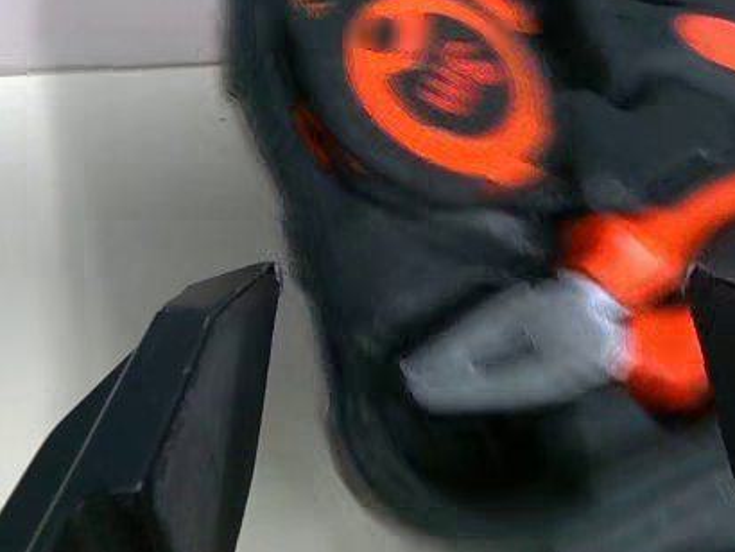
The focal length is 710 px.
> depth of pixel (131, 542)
~2.5 inches
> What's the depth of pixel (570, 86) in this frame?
~6.0 inches
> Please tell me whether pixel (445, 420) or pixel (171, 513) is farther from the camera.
Pixel (445, 420)
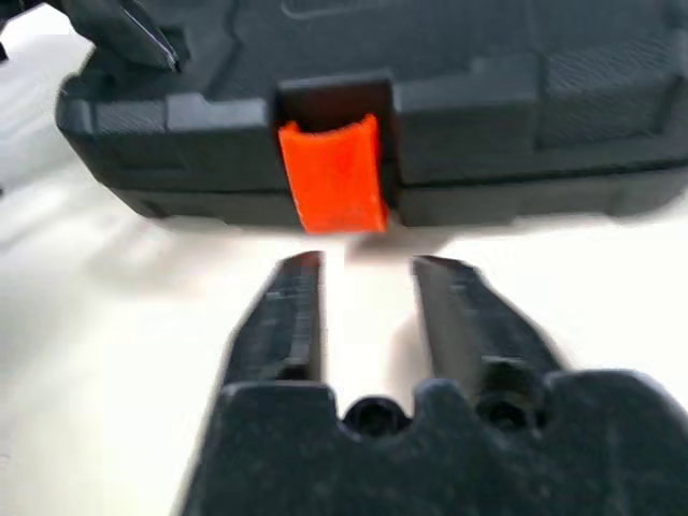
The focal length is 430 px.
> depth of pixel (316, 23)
~6.2 inches
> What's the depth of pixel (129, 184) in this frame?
~6.8 inches
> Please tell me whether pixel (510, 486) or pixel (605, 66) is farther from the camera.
Pixel (605, 66)
